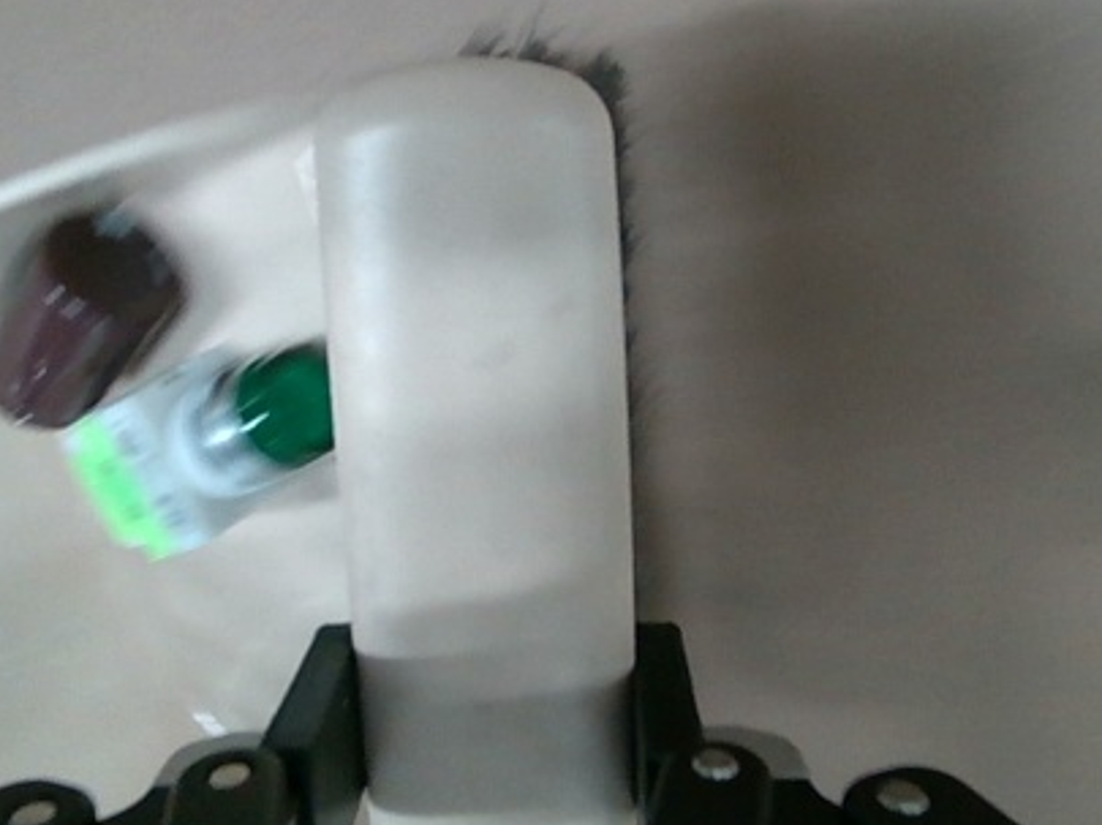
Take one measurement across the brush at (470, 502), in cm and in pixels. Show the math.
Actual size ≈ 3.9 cm
Opposite edges: (343, 509), (629, 494)
Size in pixels = √((629 - 343)² + (509 - 494)²) = 286 px
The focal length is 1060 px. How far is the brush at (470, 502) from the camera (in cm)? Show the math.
Distance from the camera = focal length × actual size / size in pixels = 1060 × 3.9 / 286 = 14.5 cm
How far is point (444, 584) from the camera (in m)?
0.140
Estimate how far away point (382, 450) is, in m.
0.141
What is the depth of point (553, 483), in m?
0.140
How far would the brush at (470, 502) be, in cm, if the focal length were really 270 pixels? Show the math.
Distance from the camera = focal length × actual size / size in pixels = 270 × 3.9 / 286 = 3.7 cm
